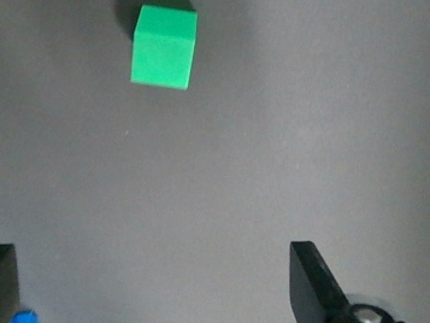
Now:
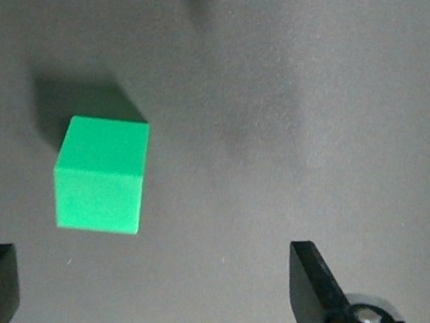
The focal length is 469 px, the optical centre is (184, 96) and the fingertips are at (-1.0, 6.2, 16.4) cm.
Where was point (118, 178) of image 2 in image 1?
[179, 41]
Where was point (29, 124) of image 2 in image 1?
[110, 11]
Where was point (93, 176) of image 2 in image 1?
[161, 39]
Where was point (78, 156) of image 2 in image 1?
[151, 25]
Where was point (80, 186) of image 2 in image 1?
[151, 47]
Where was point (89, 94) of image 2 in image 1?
out of view
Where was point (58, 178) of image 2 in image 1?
[136, 42]
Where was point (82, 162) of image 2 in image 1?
[154, 28]
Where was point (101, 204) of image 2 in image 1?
[164, 62]
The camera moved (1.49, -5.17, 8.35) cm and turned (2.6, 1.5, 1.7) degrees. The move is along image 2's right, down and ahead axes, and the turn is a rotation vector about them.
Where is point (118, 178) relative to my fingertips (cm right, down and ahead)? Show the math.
Match in image 1: (179, 41)
Lens distortion: small
With the camera's turn undone = (179, 41) rotated by (-2.6, -1.5, -1.7) degrees = (165, 63)
Parallax in y = 63 - 178 = -115 px
Pixels from centre = 63 - 96 = -33 px
Depth = (focal length · move down - pixels from centre · move ahead) / parallax = (469 · (-5.17) - (-33) · 8.35) / (-115) = (-2424.73 - (-275.55)) / (-115) = -2149.18 / (-115) = 18.7 cm
Right of the camera = (x - centre x) · depth / focal length = (118 - 184) · 18.7 / 469 = -2.6 cm
Down from the camera = (y - centre y) · depth / focal length = (178 - 96) · 18.7 / 469 = 3.3 cm
From the fingertips = (right, down, depth) - fingertips = (-2.6, 3.3, 18.7) - (-1.0, 6.2, 16.4) = (-1.6, -2.9, 2.3) cm
Would the fingertips close on that exact spot? no
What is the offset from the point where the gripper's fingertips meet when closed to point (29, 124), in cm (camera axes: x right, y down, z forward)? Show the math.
Match in image 1: (110, 11)
Lens distortion: small
With the camera's turn undone = (110, 11) rotated by (-2.6, -1.5, -1.7) degrees = (96, 35)
Parallax in y = 35 - 124 = -89 px
Pixels from centre = 35 - 96 = -61 px
Depth = (focal length · move down - pixels from centre · move ahead) / parallax = (469 · (-5.17) - (-61) · 8.35) / (-89) = (-2424.73 - (-509.35)) / (-89) = -1915.38 / (-89) = 21.5 cm
Right of the camera = (x - centre x) · depth / focal length = (29 - 184) · 21.5 / 469 = -7.1 cm
Down from the camera = (y - centre y) · depth / focal length = (124 - 96) · 21.5 / 469 = 1.3 cm
From the fingertips = (right, down, depth) - fingertips = (-7.1, 1.3, 21.5) - (-1.0, 6.2, 16.4) = (-6.1, -4.9, 5.1) cm
Would the fingertips close on that exact spot? no
